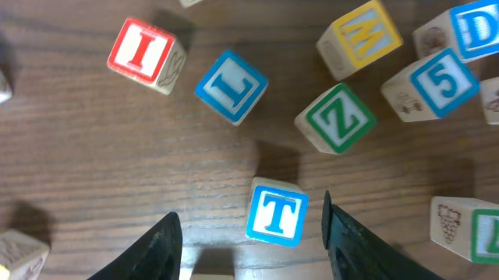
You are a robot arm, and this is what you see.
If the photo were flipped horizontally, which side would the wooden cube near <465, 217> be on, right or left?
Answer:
left
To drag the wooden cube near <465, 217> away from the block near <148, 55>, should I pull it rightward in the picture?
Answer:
yes
